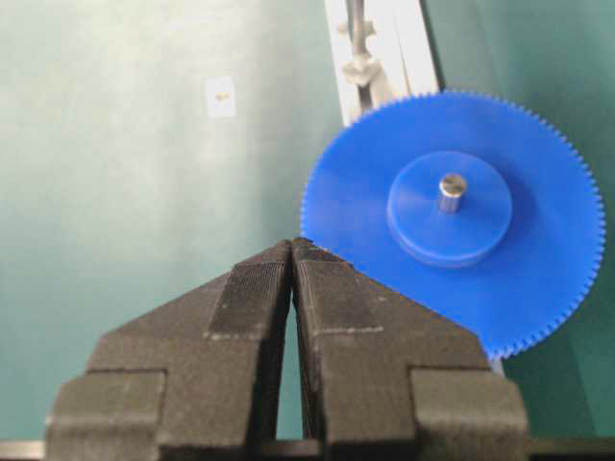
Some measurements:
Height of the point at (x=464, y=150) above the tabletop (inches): 2.0
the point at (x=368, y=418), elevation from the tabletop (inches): 10.9
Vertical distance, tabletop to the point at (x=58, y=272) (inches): 0.0
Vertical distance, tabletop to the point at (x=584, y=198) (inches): 2.0
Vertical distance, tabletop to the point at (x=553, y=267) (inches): 2.0
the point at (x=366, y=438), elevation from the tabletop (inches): 10.9
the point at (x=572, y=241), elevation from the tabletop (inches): 2.0
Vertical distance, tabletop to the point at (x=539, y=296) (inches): 2.0
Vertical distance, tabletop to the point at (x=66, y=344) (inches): 0.0
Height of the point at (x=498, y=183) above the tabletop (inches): 2.4
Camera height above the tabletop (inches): 13.3
